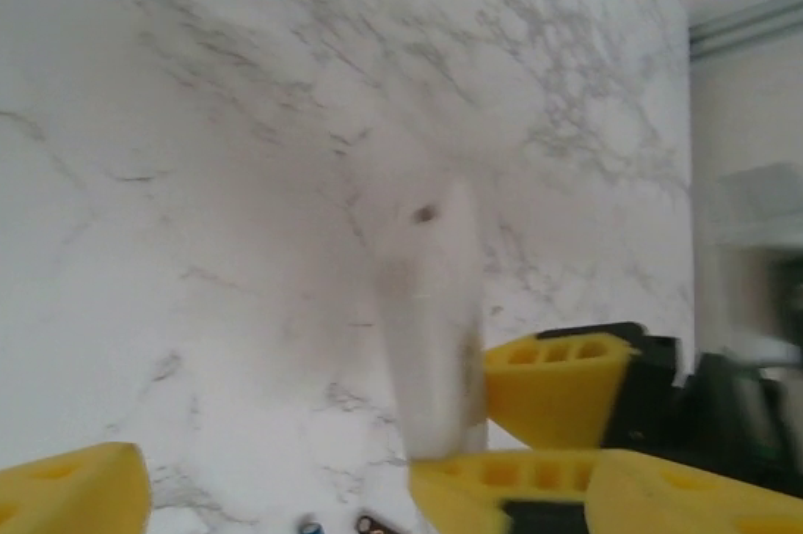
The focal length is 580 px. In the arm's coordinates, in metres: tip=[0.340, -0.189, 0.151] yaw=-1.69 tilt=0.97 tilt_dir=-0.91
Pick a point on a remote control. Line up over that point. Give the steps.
Remote control: pixel (424, 301)
Spot straight below the gripper: (73, 411)
Gap right in the image ≈ 0.036 m
Gap up in the image ≈ 0.033 m
Image right, in the arm's axes = (cos(yaw), sin(yaw)) = (cos(-1.69), sin(-1.69)) = (-0.119, -0.993)
Image up, in the arm's axes = (-sin(yaw), cos(yaw)) = (0.993, -0.119)
Move = gap right * image right + gap up * image up = 0.036 * (-0.119, -0.993) + 0.033 * (0.993, -0.119) = (0.028, -0.040) m
Target = tip + move = (0.340, -0.189) + (0.028, -0.040) = (0.368, -0.229) m
Distance to move = sqrt(0.028^2 + (-0.040)^2) = 0.049 m
Lined up before the move (within 0.02 m)? 0.049 >= 0.02, so no
